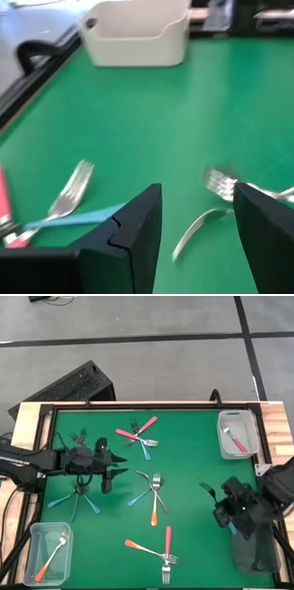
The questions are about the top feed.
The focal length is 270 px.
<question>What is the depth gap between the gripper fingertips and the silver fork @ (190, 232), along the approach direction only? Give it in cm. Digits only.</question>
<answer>11.6</answer>
